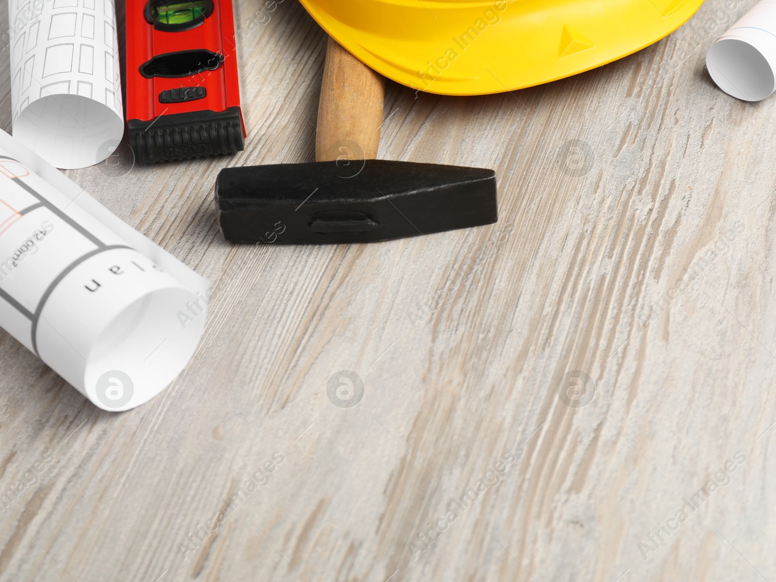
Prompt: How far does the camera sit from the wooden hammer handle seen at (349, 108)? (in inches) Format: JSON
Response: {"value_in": 18.1}

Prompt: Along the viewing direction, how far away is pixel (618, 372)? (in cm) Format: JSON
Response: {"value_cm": 41.9}

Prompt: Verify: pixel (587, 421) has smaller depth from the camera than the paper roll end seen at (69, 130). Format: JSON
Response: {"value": true}

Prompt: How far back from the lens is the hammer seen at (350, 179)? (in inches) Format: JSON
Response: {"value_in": 17.1}

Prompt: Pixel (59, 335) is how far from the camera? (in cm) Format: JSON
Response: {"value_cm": 38.6}

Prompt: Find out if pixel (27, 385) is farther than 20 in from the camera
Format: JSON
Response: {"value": false}

